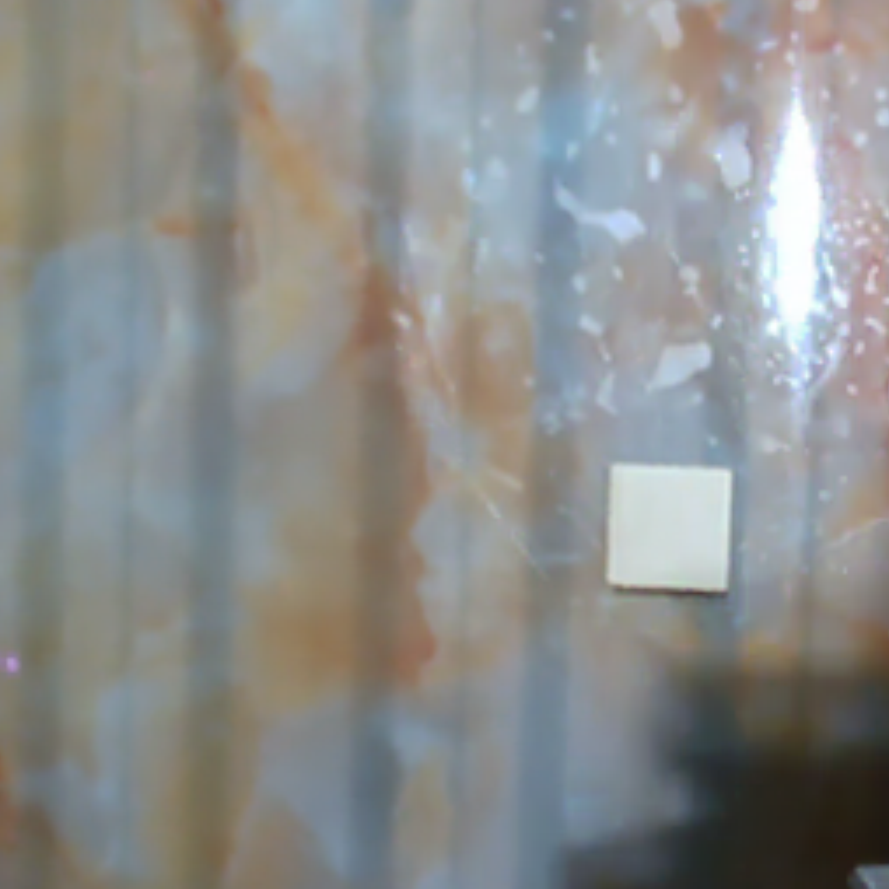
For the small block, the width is 3.0 cm.
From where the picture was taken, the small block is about 38.4 cm away.
